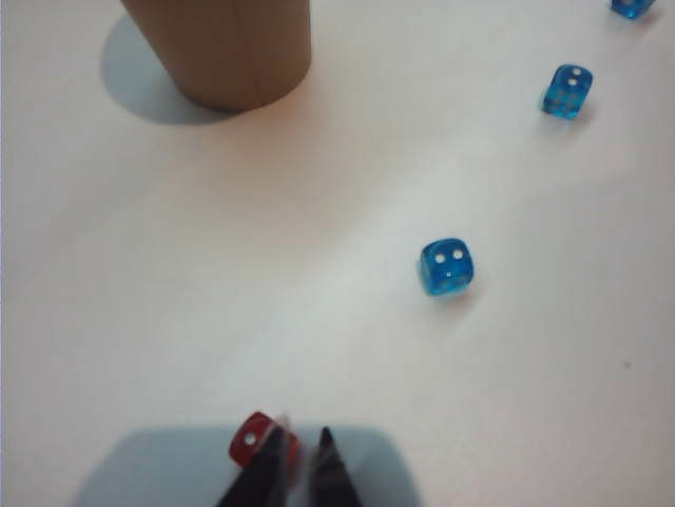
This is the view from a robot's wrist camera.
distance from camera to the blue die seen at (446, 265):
12.3 cm
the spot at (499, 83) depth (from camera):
16.5 cm
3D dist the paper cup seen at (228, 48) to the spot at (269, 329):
8.2 cm
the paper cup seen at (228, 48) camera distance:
13.9 cm
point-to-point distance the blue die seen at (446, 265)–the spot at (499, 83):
7.9 cm
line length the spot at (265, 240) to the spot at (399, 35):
9.6 cm
